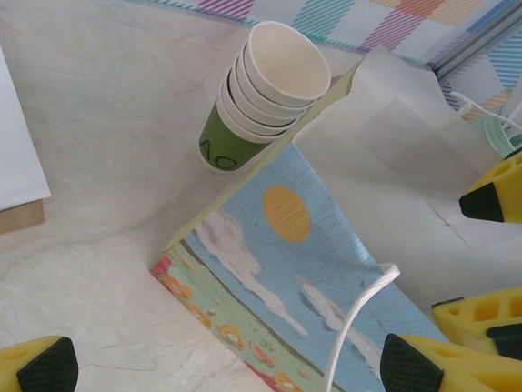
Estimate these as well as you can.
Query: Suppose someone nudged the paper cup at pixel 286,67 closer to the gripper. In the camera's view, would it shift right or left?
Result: Left
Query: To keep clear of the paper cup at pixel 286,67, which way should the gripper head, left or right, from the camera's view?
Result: Left
